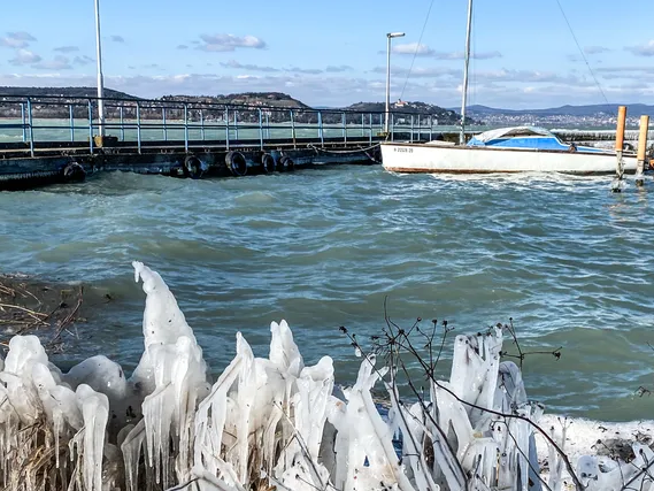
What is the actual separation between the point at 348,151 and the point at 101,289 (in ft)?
85.6

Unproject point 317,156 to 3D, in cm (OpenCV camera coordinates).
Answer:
(-35, -376, 3210)

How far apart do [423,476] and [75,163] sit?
21.1 metres

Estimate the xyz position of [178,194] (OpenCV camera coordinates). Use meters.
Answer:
(-3.87, -1.34, 20.28)

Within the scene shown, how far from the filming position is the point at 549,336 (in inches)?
288

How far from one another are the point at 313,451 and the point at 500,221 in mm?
14574

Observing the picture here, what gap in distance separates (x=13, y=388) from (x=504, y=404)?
1.89m

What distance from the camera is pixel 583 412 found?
536cm

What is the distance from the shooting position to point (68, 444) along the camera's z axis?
3.01m

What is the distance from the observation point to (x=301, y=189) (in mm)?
22968

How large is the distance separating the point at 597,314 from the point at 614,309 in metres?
0.39

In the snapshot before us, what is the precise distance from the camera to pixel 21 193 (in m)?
18.8

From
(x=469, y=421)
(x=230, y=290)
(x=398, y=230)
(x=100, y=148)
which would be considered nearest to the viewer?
(x=469, y=421)

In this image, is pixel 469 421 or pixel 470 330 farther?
pixel 470 330

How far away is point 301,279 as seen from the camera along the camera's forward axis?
32.8 ft

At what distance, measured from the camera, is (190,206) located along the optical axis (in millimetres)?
17854

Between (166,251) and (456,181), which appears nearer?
(166,251)

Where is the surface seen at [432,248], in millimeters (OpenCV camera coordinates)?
(1783, 57, 12560)

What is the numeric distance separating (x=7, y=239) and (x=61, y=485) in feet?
32.1

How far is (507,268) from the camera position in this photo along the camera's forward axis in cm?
1090

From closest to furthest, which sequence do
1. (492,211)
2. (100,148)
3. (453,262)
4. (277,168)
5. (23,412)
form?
(23,412), (453,262), (492,211), (100,148), (277,168)

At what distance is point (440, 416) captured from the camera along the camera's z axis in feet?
7.89

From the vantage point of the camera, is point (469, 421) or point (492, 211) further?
point (492, 211)
